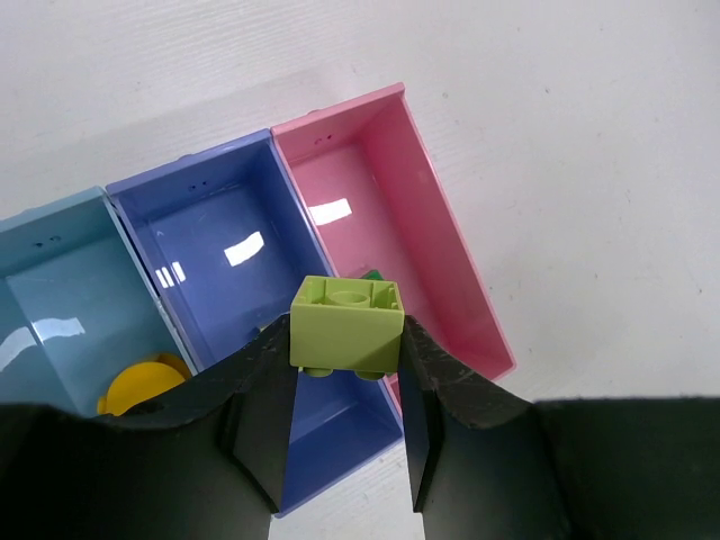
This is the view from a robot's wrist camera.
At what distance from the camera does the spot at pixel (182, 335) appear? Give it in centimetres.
19.2 cm
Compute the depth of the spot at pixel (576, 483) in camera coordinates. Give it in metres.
0.030 m
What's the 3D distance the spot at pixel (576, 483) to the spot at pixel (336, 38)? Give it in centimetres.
31.3 cm
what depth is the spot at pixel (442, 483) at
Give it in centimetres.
6.0 cm
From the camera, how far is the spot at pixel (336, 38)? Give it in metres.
0.290 m
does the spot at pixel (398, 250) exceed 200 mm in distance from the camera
Yes
